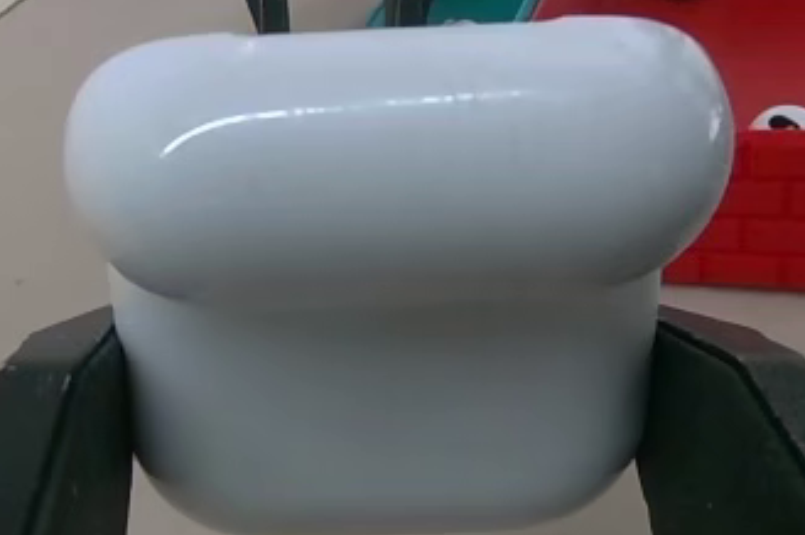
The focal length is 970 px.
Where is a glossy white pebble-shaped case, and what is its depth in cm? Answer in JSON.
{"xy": [389, 244], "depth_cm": 7.0}
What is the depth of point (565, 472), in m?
0.088
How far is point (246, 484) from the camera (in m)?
0.090
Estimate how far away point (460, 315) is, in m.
0.083
